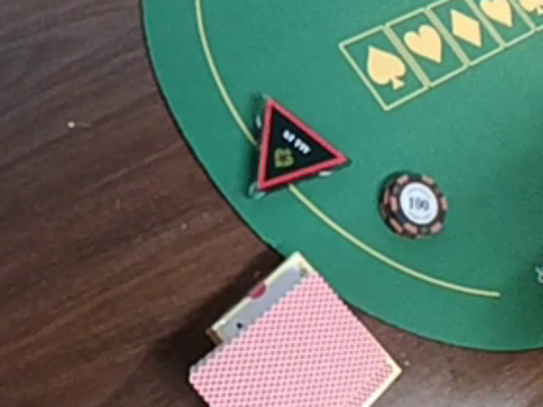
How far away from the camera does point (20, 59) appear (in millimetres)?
377

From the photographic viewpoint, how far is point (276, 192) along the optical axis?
15.34 inches

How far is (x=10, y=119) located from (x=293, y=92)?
178 mm

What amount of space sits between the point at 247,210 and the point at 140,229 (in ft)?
0.21

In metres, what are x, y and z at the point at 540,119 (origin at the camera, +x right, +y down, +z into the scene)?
(0.206, -0.065, 0.471)

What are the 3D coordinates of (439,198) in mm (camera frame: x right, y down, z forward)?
(107, -4, 408)

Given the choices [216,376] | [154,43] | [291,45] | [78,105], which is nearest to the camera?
[216,376]

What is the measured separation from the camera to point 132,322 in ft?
1.13

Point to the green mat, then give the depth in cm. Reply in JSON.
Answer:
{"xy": [468, 123], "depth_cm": 44.8}

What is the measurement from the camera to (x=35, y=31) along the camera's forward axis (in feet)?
1.27

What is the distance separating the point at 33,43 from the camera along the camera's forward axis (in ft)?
1.25

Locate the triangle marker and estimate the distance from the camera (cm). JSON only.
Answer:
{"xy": [295, 146], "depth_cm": 39.2}

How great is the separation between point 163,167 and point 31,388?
5.80 inches

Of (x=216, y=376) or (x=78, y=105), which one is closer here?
(x=216, y=376)

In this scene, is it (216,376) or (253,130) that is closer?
(216,376)

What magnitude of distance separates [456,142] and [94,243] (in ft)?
0.82

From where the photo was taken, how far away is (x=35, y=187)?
35.4cm

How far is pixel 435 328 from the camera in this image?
0.39 meters

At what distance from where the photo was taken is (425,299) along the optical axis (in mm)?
394
